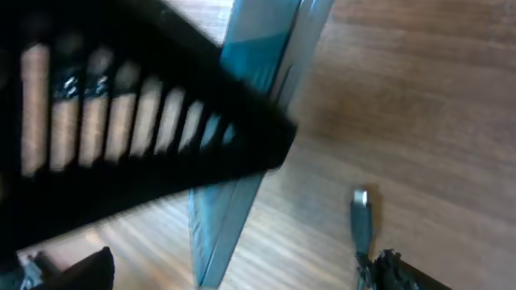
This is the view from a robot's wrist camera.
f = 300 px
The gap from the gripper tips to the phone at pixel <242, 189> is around 1 inch.
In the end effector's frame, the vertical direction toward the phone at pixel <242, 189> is up.
